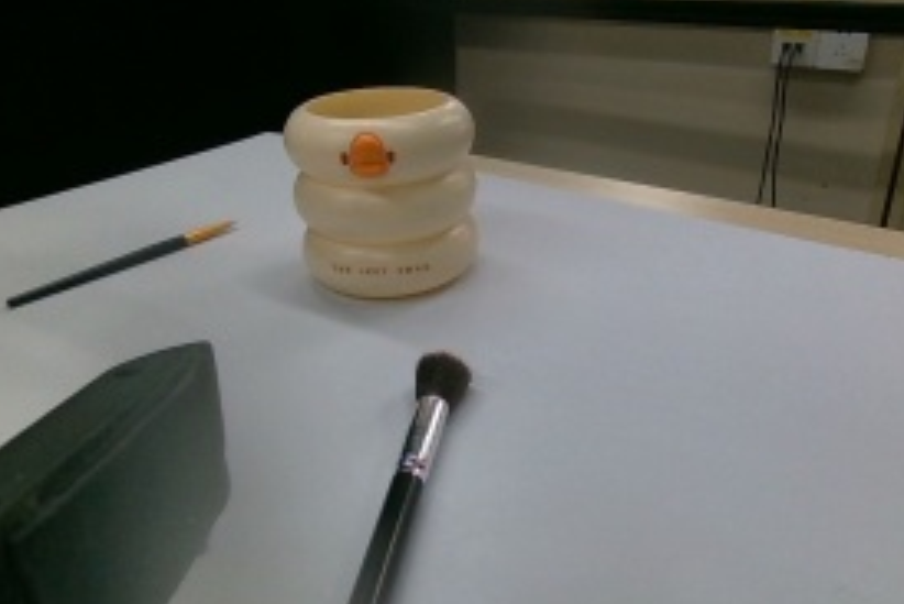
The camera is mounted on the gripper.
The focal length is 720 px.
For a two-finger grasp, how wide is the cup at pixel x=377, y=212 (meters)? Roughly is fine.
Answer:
I'd put it at 0.09 meters.
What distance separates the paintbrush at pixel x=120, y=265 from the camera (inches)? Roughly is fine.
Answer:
The paintbrush at pixel x=120, y=265 sits about 18 inches away.
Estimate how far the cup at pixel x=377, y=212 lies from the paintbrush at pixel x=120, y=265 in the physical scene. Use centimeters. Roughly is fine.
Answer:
About 20 centimeters.
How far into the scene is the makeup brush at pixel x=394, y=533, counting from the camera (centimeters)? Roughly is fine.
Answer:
It's 23 centimeters away.
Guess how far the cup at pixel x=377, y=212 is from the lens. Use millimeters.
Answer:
About 365 millimeters.
